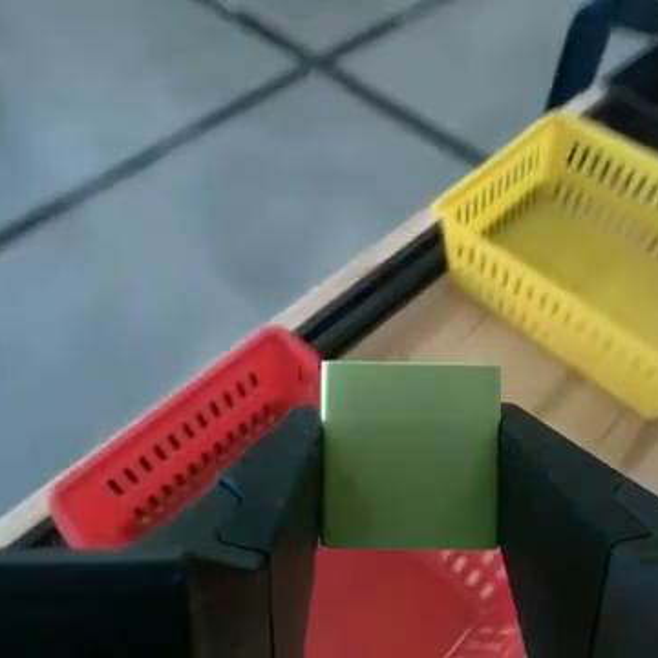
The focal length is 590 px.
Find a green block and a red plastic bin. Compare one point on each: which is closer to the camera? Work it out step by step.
Green block: pixel (410, 412), depth ≈ 10.6 cm
Red plastic bin: pixel (147, 474), depth ≈ 24.3 cm
Comparison: 10.6 < 24.3
Closer: green block
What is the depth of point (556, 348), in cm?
30.0
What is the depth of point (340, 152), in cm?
163.7
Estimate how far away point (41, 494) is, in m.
0.265
